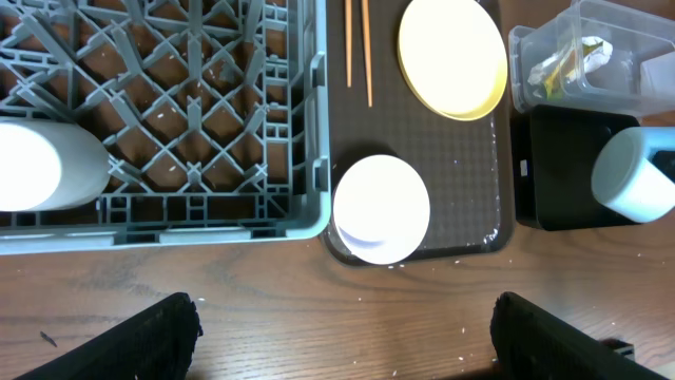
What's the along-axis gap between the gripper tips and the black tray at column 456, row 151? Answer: approximately 38.3 centimeters
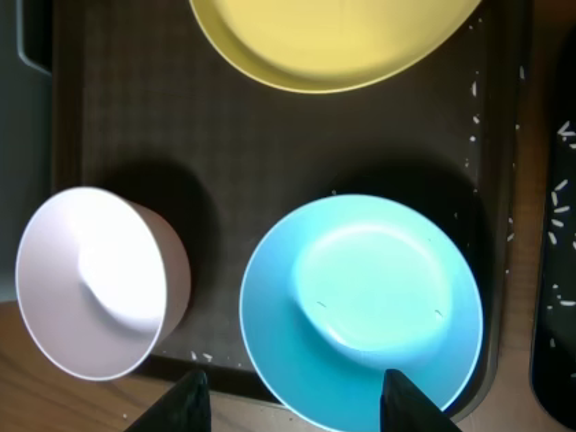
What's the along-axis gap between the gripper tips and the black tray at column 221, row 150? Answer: approximately 21.5 centimeters
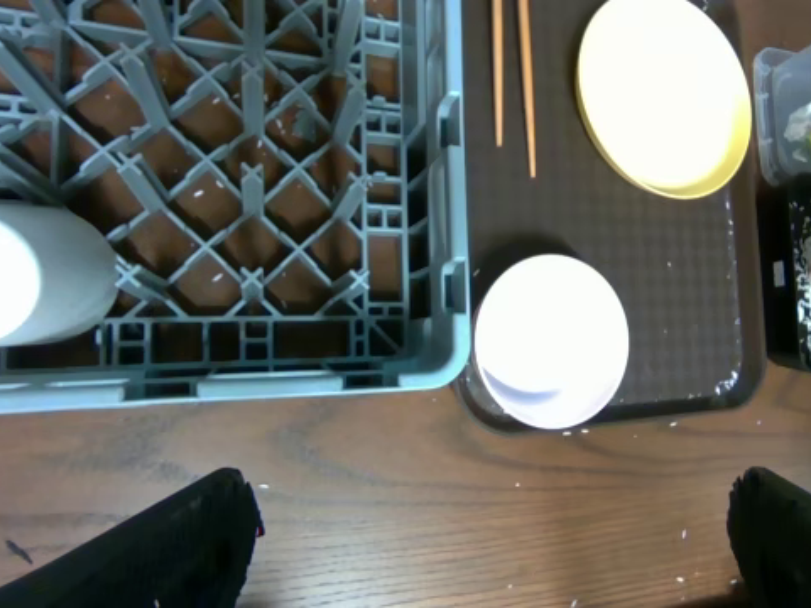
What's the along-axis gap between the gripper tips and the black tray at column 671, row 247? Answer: approximately 38.3 centimeters
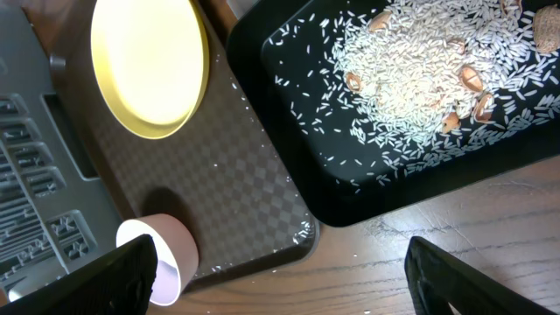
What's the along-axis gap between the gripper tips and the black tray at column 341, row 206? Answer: approximately 14.1 centimeters
